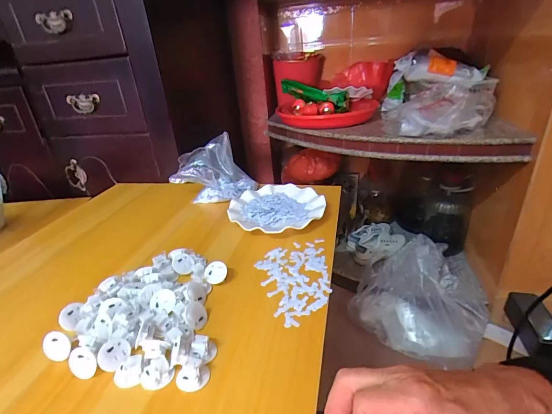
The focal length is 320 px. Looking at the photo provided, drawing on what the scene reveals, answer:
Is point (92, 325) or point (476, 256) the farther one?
point (476, 256)

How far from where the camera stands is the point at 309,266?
18.71 inches

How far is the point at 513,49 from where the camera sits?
0.838 metres

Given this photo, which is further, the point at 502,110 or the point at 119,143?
the point at 502,110

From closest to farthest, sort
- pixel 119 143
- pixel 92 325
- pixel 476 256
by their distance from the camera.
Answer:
pixel 92 325, pixel 119 143, pixel 476 256

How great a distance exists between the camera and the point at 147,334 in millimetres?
357

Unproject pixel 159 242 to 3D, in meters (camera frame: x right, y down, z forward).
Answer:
(-0.210, 0.064, 0.576)

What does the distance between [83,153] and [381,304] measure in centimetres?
95.8

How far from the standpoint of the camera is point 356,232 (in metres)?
1.312

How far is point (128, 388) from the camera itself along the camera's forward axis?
32.2 cm

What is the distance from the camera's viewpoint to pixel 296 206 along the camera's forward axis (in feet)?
2.083

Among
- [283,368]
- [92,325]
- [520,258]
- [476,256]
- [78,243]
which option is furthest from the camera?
[476,256]

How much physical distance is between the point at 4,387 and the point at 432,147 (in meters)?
0.933

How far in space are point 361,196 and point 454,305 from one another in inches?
24.56

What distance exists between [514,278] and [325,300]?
31.96 inches

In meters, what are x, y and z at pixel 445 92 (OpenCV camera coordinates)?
(0.406, -0.276, 0.766)

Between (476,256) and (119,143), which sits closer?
(119,143)

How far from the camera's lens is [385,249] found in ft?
3.906

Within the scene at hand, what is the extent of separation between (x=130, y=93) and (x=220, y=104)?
1.314 ft

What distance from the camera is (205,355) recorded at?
34.2 cm

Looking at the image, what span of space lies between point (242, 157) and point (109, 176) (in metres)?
0.566

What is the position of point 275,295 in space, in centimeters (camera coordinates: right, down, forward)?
(0.0, 11.9, 42.8)

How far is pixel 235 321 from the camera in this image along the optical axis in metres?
0.394
